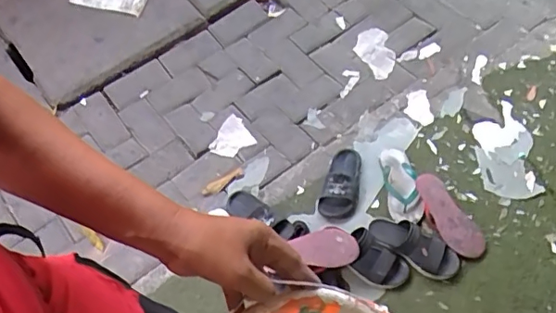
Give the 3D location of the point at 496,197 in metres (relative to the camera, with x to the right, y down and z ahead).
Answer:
(0.620, 0.117, 1.492)

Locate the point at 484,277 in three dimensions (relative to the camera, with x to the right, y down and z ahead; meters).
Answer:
(0.549, 0.322, 1.399)

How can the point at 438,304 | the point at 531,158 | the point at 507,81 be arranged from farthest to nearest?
the point at 507,81
the point at 531,158
the point at 438,304

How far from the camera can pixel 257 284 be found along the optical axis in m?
0.451

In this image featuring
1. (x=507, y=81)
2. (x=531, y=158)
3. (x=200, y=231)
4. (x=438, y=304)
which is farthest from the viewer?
(x=507, y=81)

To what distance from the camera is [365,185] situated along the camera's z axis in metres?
1.597

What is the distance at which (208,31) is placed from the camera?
2.187 m

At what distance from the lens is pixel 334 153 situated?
5.460 feet

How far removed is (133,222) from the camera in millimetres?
450

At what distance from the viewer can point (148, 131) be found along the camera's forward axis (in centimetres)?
181.2

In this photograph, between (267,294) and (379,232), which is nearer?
(267,294)

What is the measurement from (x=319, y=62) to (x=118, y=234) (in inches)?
65.02

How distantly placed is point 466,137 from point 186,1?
4.215 ft

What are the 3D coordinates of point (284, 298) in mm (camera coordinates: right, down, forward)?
(7, 139, 513)

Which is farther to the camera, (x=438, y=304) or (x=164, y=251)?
(x=438, y=304)

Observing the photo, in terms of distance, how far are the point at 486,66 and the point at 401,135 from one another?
1.678ft

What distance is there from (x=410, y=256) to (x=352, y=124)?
0.547 metres

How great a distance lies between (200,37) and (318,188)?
0.959 meters

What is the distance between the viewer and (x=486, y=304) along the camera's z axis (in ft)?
4.457

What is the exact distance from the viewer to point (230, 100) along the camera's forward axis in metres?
1.913

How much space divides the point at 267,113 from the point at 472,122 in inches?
26.89

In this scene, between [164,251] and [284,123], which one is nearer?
[164,251]

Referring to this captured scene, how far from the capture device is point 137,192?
0.456 m
